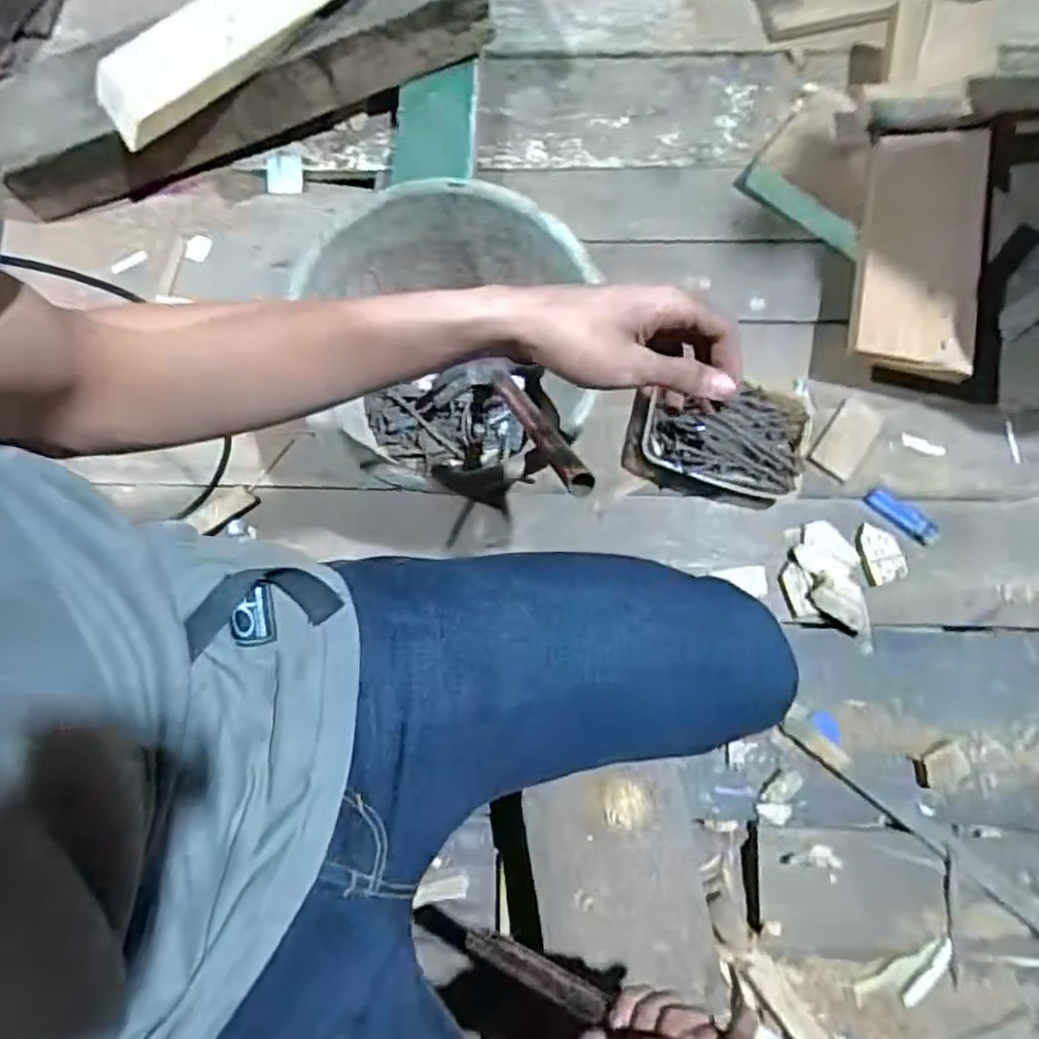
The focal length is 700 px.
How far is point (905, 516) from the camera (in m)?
0.747
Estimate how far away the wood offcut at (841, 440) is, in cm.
78.5
